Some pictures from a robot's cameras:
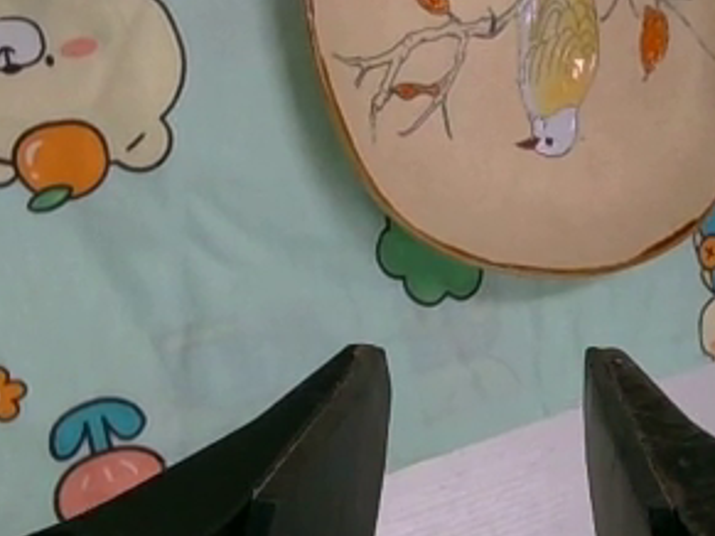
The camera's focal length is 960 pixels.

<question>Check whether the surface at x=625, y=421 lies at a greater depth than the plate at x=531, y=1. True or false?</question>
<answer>false</answer>
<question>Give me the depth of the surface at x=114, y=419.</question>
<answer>30.5 centimetres</answer>
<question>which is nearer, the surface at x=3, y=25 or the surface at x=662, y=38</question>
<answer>the surface at x=3, y=25</answer>
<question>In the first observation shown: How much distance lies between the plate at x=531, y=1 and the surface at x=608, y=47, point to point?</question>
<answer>3.8 centimetres</answer>
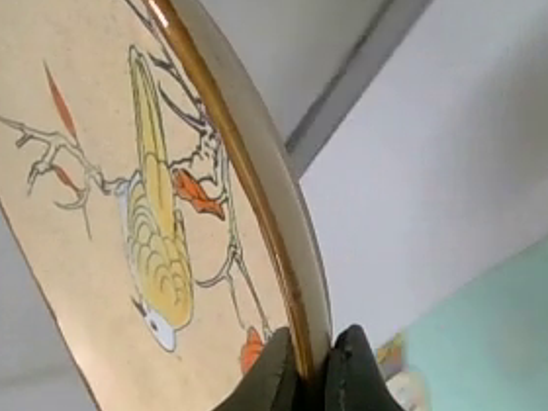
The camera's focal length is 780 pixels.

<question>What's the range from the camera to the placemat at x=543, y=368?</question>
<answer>35.4 centimetres</answer>
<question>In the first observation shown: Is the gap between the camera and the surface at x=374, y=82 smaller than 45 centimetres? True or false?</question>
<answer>true</answer>
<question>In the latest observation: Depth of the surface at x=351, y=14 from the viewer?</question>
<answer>46.7 centimetres</answer>
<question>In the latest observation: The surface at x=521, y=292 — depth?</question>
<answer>36.2 centimetres</answer>
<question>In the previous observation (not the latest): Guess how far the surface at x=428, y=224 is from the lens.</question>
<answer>32.1 centimetres</answer>
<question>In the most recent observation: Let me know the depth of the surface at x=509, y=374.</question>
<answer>37.6 centimetres</answer>
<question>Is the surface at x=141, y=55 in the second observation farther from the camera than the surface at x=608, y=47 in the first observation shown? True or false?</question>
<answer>false</answer>
